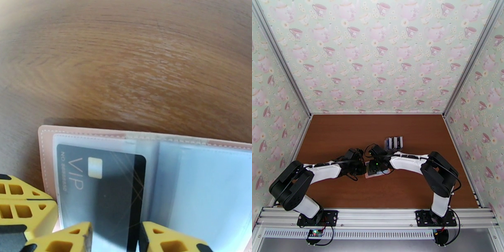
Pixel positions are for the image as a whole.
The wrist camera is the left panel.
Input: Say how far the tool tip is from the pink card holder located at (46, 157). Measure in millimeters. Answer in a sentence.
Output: The gap from the gripper tips to the pink card holder located at (46, 157) is around 68 millimeters.
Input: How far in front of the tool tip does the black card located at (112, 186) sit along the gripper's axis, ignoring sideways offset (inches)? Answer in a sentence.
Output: The fingertips would come level with the black card located at (112, 186) after a forward move of 0.5 inches.
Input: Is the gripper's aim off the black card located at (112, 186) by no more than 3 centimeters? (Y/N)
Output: Y.
